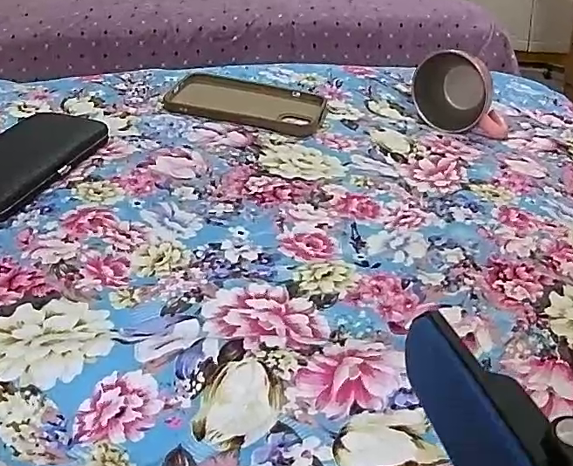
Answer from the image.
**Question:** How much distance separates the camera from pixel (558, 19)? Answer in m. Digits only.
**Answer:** 2.664

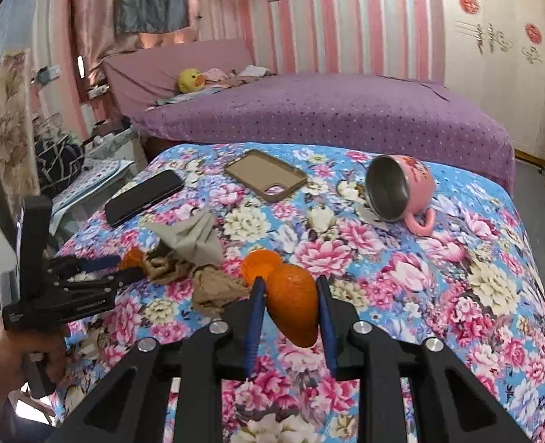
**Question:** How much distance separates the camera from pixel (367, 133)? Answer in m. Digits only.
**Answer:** 0.825

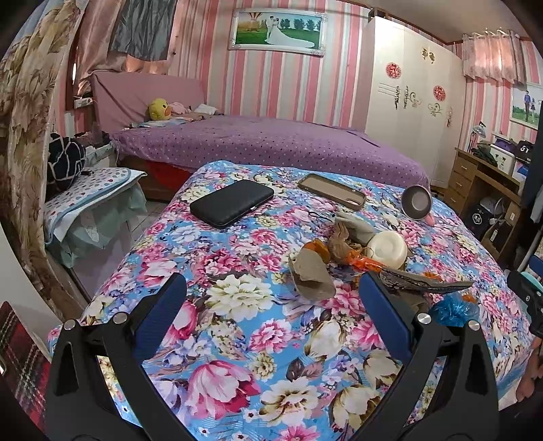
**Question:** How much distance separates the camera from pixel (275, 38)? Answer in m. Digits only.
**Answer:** 2.101

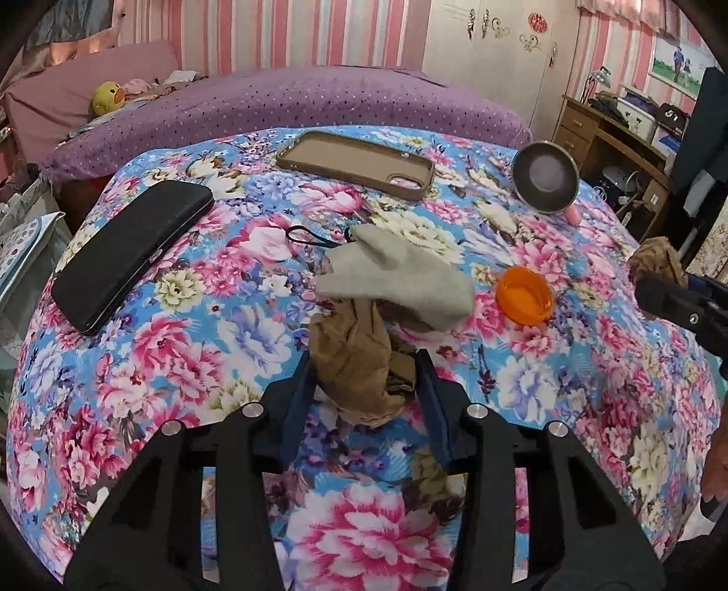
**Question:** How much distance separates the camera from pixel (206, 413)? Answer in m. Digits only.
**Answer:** 0.101

